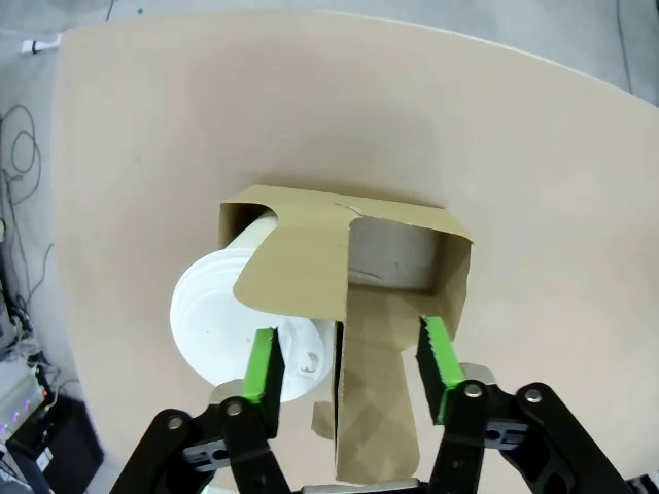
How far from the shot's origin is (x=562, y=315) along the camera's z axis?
35.3 cm

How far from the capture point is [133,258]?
14.10 inches

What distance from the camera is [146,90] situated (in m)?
0.307

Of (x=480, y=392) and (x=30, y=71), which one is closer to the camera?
(x=480, y=392)

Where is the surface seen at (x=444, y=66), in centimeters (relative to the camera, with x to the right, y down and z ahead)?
(10.1, -16.4, 29.0)

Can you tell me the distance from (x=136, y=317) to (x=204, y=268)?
0.904 feet

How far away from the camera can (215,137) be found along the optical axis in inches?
12.54

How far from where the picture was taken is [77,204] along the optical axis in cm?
34.3

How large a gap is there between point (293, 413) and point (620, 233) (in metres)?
0.424

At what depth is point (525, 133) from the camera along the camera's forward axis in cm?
30.2

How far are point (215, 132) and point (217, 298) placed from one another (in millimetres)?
207

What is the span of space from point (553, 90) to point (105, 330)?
55.3cm

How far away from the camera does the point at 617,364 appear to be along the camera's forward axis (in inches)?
14.59

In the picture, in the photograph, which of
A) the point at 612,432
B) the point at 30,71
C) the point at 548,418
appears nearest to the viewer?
the point at 548,418

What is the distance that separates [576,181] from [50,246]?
1.809m

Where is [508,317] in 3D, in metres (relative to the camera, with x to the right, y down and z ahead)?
(0.187, 0.068, 0.356)

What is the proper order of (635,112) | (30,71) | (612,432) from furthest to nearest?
1. (30,71)
2. (612,432)
3. (635,112)

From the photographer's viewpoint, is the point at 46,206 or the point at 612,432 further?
the point at 46,206

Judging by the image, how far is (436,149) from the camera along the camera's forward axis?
12.30 inches

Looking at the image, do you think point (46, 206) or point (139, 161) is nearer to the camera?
point (139, 161)

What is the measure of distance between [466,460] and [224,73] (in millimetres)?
334

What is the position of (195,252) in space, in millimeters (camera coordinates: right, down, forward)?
(-132, 0, 352)

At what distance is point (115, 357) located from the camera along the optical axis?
39.9cm
